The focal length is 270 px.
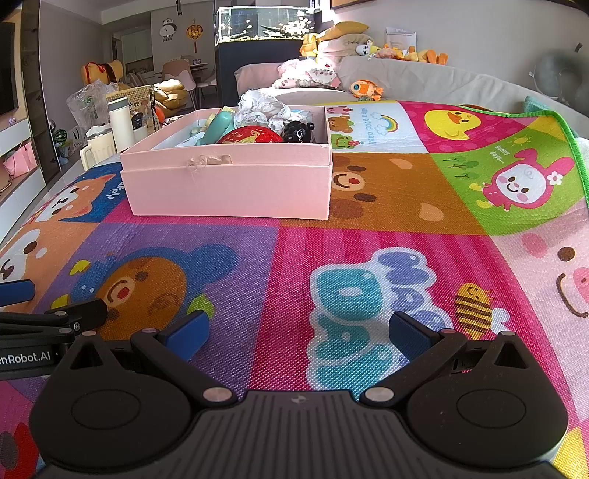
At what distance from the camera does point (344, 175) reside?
1.013ft

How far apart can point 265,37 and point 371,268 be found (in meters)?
2.557

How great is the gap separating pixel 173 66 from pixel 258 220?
388.5 centimetres

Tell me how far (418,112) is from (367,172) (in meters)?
0.245

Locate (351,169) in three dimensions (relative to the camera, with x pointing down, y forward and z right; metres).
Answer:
(-0.095, 0.323, 0.066)

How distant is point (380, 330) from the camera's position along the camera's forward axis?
0.146 m

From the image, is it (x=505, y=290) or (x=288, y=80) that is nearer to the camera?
(x=505, y=290)

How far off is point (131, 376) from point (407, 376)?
0.232 feet

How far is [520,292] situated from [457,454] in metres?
0.192

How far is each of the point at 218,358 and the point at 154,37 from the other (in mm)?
6043

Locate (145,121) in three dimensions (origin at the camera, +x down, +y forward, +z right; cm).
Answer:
(-42.2, 74.5, -50.9)

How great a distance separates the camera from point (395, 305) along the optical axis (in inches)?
6.31

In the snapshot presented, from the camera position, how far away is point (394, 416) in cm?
4.7

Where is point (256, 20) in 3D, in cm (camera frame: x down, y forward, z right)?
(-200.7, 179.8, -36.5)

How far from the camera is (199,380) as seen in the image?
0.060 m

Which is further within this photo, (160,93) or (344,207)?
(160,93)

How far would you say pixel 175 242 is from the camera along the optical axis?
0.210m

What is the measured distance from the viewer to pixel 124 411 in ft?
0.139

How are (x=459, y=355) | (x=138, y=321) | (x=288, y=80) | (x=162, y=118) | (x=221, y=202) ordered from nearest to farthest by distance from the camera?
(x=459, y=355), (x=138, y=321), (x=221, y=202), (x=162, y=118), (x=288, y=80)

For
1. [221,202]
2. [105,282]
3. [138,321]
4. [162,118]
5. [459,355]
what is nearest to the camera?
[459,355]

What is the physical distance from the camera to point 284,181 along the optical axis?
0.213m

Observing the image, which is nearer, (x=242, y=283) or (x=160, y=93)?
(x=242, y=283)

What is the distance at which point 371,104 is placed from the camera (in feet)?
1.527
